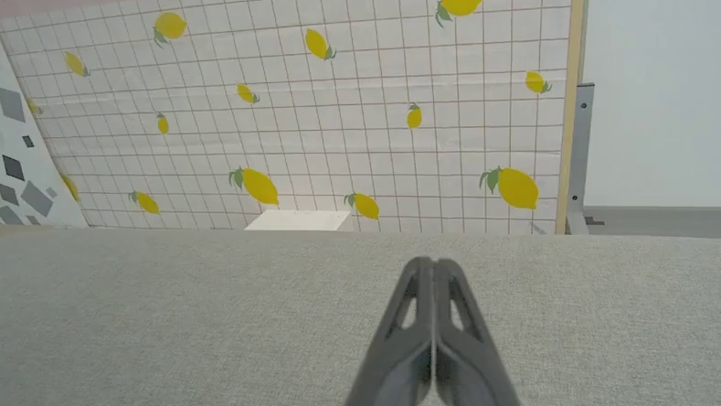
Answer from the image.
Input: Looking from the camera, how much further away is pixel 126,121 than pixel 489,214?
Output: Around 19.1 centimetres.
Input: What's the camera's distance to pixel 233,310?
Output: Around 36.7 centimetres.
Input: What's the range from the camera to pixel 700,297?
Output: Around 30.0 centimetres.
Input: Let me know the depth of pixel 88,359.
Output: Around 33.9 centimetres.
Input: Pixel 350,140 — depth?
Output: Around 95.9 centimetres.
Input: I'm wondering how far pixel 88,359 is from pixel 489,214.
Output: Around 75.6 centimetres.
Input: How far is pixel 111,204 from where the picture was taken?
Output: Around 125.9 centimetres.
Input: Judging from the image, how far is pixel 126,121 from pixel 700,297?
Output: Around 116.0 centimetres.
